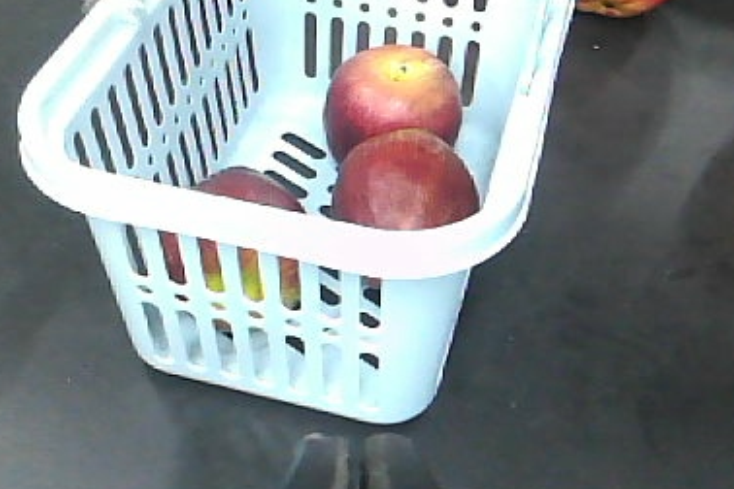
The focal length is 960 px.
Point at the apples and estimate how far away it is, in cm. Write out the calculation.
Position in the image: (395, 97)
Edge pixels: (324, 108), (459, 89)
Size in pixels = √((459 − 324)² + (108 − 89)²) = 136 px
Actual size ≈ 7.5 cm
Distance = focal length × actual size ÷ size in pixels = 960 × 7.5 ÷ 136 = 52.9 cm
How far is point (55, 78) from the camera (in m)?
0.379
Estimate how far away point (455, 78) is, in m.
0.573
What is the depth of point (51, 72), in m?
0.381
